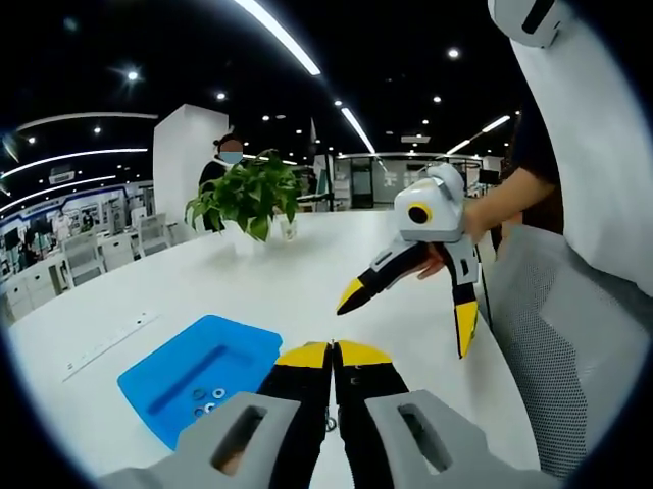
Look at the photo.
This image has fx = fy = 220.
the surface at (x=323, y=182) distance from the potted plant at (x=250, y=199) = 1.54 metres.
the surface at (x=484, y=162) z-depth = 4.68 metres.
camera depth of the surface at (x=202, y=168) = 2.74 metres.
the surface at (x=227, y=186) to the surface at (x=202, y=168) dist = 2.90 metres.
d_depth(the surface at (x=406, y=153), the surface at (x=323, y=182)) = 3.10 metres.
